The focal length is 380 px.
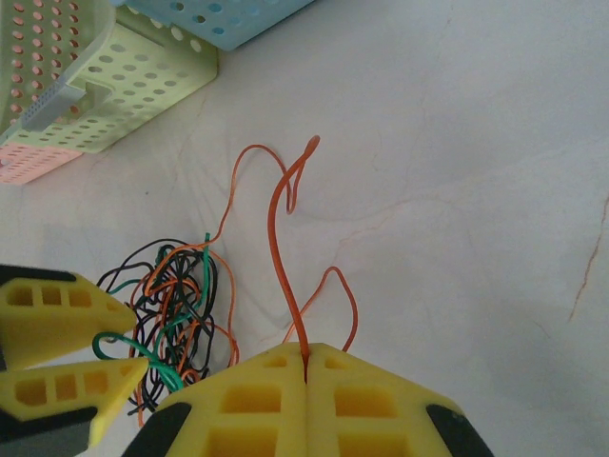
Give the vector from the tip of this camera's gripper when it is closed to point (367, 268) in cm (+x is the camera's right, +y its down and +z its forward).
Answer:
(3.1, -1.3, 9.3)

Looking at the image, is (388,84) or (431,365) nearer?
(431,365)

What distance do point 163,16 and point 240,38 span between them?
51 millimetres

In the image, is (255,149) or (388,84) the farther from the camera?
(255,149)

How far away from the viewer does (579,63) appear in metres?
0.14

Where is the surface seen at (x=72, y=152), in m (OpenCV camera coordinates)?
(-0.242, -0.080, 0.390)

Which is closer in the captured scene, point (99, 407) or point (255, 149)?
point (99, 407)

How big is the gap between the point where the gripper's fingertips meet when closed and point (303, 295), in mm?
116

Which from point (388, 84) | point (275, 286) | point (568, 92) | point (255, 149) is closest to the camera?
point (568, 92)

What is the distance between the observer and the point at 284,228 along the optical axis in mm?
222

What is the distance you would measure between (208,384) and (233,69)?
0.792 ft

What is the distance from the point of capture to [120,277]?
33.4 centimetres

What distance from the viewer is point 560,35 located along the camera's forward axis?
145 mm

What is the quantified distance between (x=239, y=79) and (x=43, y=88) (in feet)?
0.78

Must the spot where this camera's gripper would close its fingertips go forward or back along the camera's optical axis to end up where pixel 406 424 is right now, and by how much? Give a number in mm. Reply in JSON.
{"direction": "back", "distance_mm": 35}

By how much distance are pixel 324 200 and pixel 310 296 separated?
5.3 centimetres

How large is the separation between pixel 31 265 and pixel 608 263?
57.1 centimetres

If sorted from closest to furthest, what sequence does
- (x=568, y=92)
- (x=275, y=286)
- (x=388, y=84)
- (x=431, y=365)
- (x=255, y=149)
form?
(x=568, y=92)
(x=431, y=365)
(x=388, y=84)
(x=275, y=286)
(x=255, y=149)

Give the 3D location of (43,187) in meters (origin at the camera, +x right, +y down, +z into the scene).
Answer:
(-0.331, -0.053, 0.473)

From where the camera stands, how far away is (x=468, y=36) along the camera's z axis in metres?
0.17

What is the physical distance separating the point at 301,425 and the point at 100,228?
36.9 centimetres

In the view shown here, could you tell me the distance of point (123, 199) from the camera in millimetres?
344

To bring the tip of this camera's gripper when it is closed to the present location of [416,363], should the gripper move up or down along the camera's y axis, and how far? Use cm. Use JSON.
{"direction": "down", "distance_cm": 2.7}

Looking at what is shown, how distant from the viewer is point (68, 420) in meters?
0.14

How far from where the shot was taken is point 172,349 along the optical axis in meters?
0.25

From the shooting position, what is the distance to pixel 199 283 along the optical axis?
0.26m

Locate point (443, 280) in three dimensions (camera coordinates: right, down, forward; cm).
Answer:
(6.2, 2.3, 16.4)
